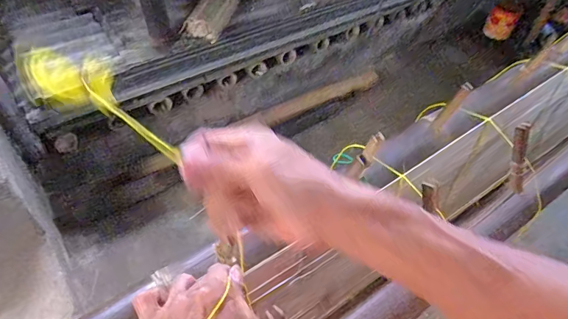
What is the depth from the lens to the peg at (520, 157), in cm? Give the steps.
Edges: (524, 122), (513, 192)
Physical span across the line of sight ≈ 8.1 cm
Span in the image = √((524 − 513)² + (192 − 122)²) = 71 px
Focal length ≈ 420 px
Distance = focal length × physical span ÷ span in the image = 420 × 8.1 ÷ 71 = 47.9 cm
